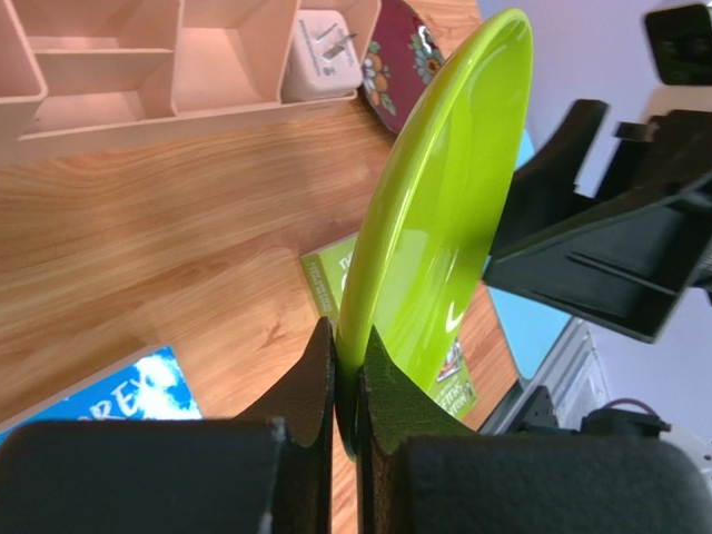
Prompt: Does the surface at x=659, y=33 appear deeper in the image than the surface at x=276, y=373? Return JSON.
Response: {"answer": false}

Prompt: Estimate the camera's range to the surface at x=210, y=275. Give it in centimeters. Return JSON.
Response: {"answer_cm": 31.4}

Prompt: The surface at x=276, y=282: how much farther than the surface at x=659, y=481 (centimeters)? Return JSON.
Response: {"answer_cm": 32.0}

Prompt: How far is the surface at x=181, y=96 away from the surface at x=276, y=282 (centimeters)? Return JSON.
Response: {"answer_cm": 13.8}

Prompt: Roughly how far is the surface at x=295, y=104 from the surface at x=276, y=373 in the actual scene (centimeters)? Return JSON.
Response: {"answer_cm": 18.9}

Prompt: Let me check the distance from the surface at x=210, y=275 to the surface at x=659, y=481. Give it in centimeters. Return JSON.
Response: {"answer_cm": 30.5}

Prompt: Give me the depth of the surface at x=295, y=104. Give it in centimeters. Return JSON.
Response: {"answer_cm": 33.3}

